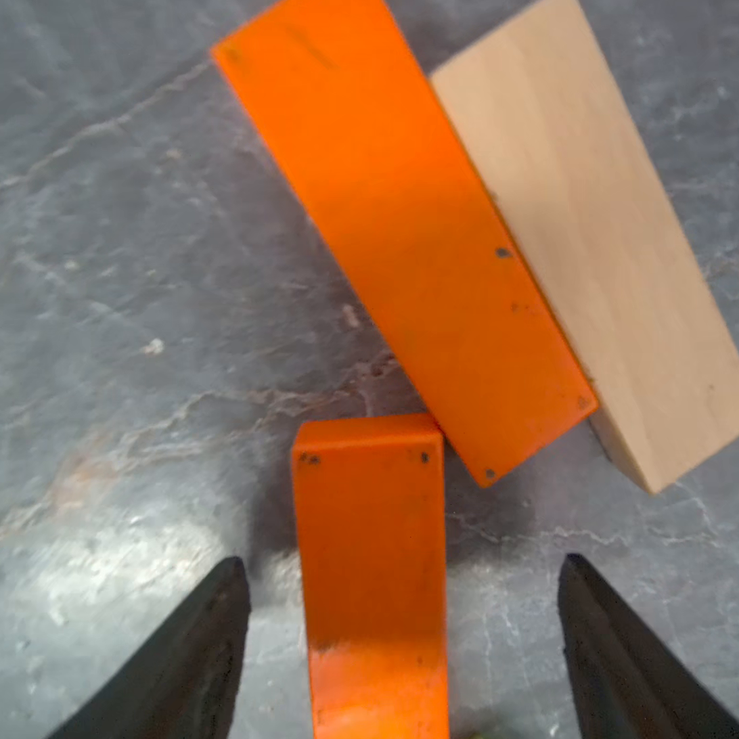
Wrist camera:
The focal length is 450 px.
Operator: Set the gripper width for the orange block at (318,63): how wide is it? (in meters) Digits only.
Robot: 0.030
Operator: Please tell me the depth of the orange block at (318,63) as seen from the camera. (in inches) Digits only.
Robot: 3.1
